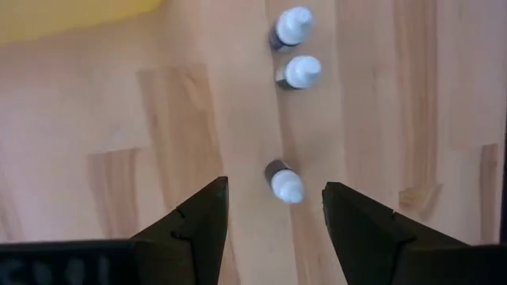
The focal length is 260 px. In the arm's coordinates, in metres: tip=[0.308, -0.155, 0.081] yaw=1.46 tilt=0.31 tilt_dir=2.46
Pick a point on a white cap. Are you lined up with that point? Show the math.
White cap: at (287, 187)
Going straight down, the gripper lands at: (252, 163)
Gap right in the image: about 0.016 m
Gap up in the image: about -0.009 m
Image right, in the arm's axes = (cos(yaw), sin(yaw)) = (cos(1.46), sin(1.46)) = (0.111, 0.994)
Image up, in the arm's axes = (-sin(yaw), cos(yaw)) = (-0.994, 0.111)
Move = gap right * image right + gap up * image up = 0.016 * (0.111, 0.994) + (-0.009) * (-0.994, 0.111) = (0.011, 0.015) m
Target = tip + move = (0.308, -0.155) + (0.011, 0.015) = (0.319, -0.140) m
Length of the move = sqrt(0.011^2 + 0.015^2) = 0.019 m
Lined up (within 0.02 m)? 0.019 < 0.02, so yes
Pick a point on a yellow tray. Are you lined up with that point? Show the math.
Yellow tray: at (32, 18)
Going straight down, the gripper lands at: (252, 163)
Gap right in the image: about -0.129 m
Gap up in the image: about 0.088 m
Image right, in the arm's axes = (cos(yaw), sin(yaw)) = (cos(1.46), sin(1.46)) = (0.111, 0.994)
Image up, in the arm's axes = (-sin(yaw), cos(yaw)) = (-0.994, 0.111)
Move = gap right * image right + gap up * image up = -0.129 * (0.111, 0.994) + 0.088 * (-0.994, 0.111) = (-0.102, -0.118) m
Target = tip + move = (0.308, -0.155) + (-0.102, -0.118) = (0.206, -0.273) m
Length of the move = sqrt((-0.102)^2 + (-0.118)^2) = 0.156 m
Lined up (within 0.02 m)? 0.156 >= 0.02, so no
